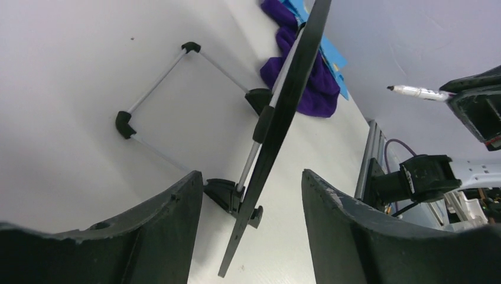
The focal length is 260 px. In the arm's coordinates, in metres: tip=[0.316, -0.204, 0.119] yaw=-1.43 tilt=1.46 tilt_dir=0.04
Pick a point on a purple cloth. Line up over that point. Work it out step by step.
Purple cloth: pixel (319, 100)
Spot straight below the gripper: (164, 216)
Error right in the image: about 0.270 m
Error up in the image: about 0.273 m
Image right, in the arm's axes = (cos(yaw), sin(yaw)) = (cos(-1.43), sin(-1.43)) = (0.140, -0.990)
Image up, in the arm's axes = (-sin(yaw), cos(yaw)) = (0.990, 0.140)
Move = error right * image right + error up * image up = 0.270 * (0.140, -0.990) + 0.273 * (0.990, 0.140) = (0.308, -0.229) m
New position = tip + move = (0.316, -0.204) + (0.308, -0.229) = (0.624, -0.433) m
Length of the move = sqrt(0.308^2 + (-0.229)^2) = 0.384 m
Already lined up (within 0.02 m)? 0.384 >= 0.02, so no
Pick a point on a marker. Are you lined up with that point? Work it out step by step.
Marker: pixel (430, 94)
Spot straight below the gripper: (164, 216)
Error right in the image: about 0.151 m
Error up in the image: about 0.096 m
Image right, in the arm's axes = (cos(yaw), sin(yaw)) = (cos(-1.43), sin(-1.43)) = (0.140, -0.990)
Image up, in the arm's axes = (-sin(yaw), cos(yaw)) = (0.990, 0.140)
Move = error right * image right + error up * image up = 0.151 * (0.140, -0.990) + 0.096 * (0.990, 0.140) = (0.116, -0.136) m
New position = tip + move = (0.316, -0.204) + (0.116, -0.136) = (0.432, -0.340) m
Length of the move = sqrt(0.116^2 + (-0.136)^2) = 0.179 m
Lined up (within 0.02 m)? 0.179 >= 0.02, so no
